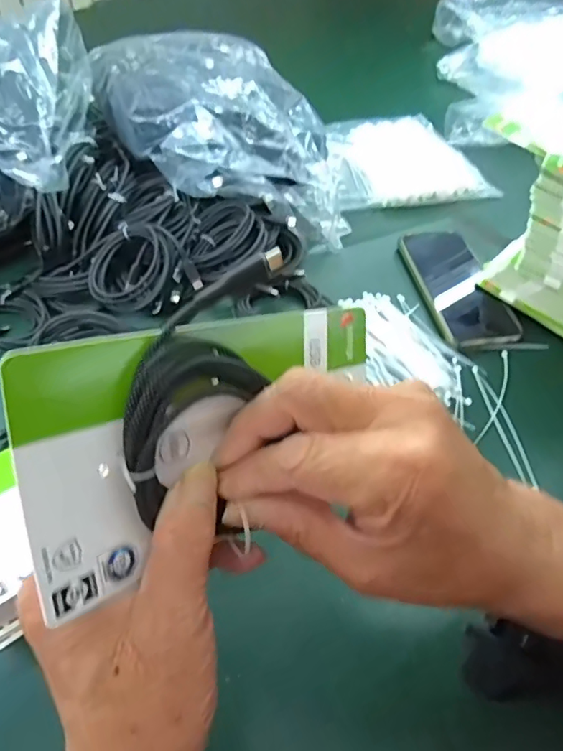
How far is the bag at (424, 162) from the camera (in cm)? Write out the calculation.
Endpoints: (339, 204), (500, 191)
Actual span ≈ 21.1 cm
Span in pixels = √((500 - 339)² + (204 - 191)²) = 162 px
Focal length ≈ 540 px
Distance = focal length · actual span / span in pixels = 540 · 21.1 / 162 = 70.3 cm
